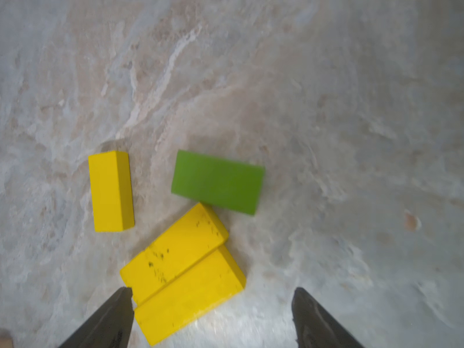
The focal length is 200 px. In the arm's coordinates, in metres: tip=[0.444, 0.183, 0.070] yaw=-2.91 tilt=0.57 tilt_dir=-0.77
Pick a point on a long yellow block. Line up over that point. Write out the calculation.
Long yellow block: at (213, 280)
Where the gripper would land: (229, 265)
Gap right in the picture ~ -0.012 m
Gap up in the picture ~ -0.011 m
Picture right, in the arm's axes = (cos(yaw), sin(yaw)) = (cos(-2.91), sin(-2.91)) = (-0.973, -0.230)
Picture up, in the arm's axes = (-sin(yaw), cos(yaw)) = (0.230, -0.973)
Move = gap right * picture right + gap up * picture up = -0.012 * (-0.973, -0.230) + (-0.011) * (0.230, -0.973) = (0.009, 0.013) m
Goal = tip + move = (0.444, 0.183) + (0.009, 0.013) = (0.453, 0.196) m
Length of the move = sqrt(0.009**2 + 0.013**2) = 0.016 m
Lined up before moving (within 0.02 m)? 0.016 < 0.02, so yes
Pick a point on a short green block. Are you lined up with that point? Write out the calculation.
Short green block: at (223, 183)
Where the gripper would land: (229, 265)
Gap right in the picture ~ -0.004 m
Gap up in the picture ~ 0.051 m
Picture right, in the arm's axes = (cos(yaw), sin(yaw)) = (cos(-2.91), sin(-2.91)) = (-0.973, -0.230)
Picture up, in the arm's axes = (-sin(yaw), cos(yaw)) = (0.230, -0.973)
Move = gap right * picture right + gap up * picture up = -0.004 * (-0.973, -0.230) + 0.051 * (0.230, -0.973) = (0.016, -0.049) m
Goal = tip + move = (0.444, 0.183) + (0.016, -0.049) = (0.460, 0.134) m
Length of the move = sqrt(0.016**2 + (-0.049)**2) = 0.052 m
Lined up (within 0.02 m)? 0.052 >= 0.02, so no
